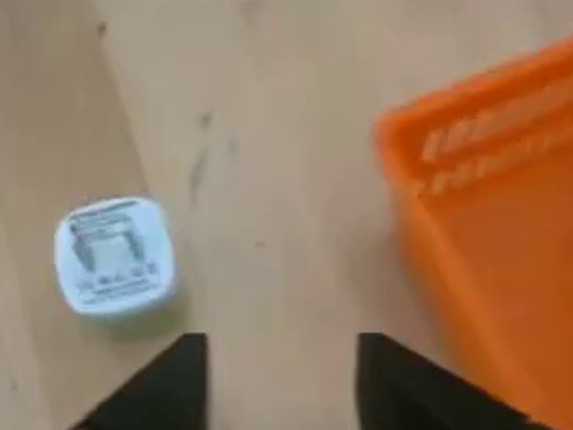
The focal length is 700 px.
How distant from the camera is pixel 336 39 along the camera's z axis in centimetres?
23.8

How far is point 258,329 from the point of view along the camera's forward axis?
0.203 m

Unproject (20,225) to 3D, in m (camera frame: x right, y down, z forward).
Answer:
(-0.082, 0.003, 0.209)

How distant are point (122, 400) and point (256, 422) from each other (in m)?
0.123

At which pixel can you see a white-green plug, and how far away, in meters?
(113,256), 0.174 meters

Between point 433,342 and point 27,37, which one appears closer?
point 433,342

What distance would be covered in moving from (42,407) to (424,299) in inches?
4.52

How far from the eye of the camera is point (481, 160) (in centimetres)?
21.1

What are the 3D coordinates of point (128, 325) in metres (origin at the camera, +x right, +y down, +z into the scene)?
(-0.046, 0.032, 0.201)

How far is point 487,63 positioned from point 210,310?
12.1 centimetres

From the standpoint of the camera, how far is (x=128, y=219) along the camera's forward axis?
0.177 metres

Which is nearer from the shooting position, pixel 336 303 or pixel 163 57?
pixel 336 303

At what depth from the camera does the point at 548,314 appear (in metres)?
0.208

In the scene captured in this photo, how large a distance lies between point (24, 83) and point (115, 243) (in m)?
0.085

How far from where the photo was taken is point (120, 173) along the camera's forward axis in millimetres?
217

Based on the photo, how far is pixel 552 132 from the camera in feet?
0.704

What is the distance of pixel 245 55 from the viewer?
235mm

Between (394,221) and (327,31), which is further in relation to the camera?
(327,31)
